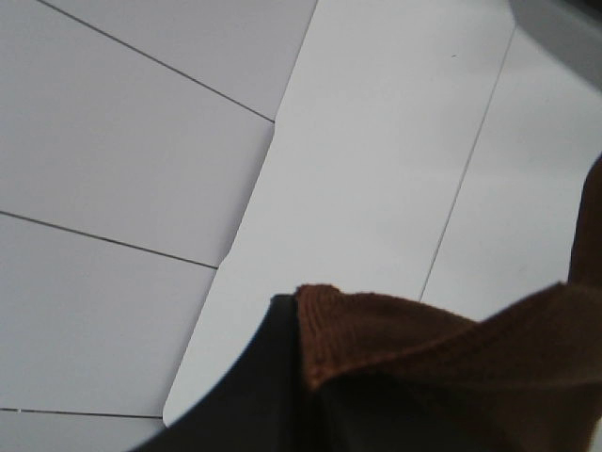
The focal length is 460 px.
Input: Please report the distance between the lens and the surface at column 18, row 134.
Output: 803 millimeters
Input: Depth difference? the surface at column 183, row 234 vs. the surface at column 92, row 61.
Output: 155 millimeters
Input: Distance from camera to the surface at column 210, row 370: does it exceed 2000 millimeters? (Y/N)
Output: N
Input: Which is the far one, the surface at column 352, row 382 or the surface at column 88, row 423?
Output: the surface at column 88, row 423
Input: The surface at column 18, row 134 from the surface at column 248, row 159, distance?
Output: 444 millimeters
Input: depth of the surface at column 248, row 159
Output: 1053 millimeters
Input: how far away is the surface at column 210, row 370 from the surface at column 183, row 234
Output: 303 millimeters
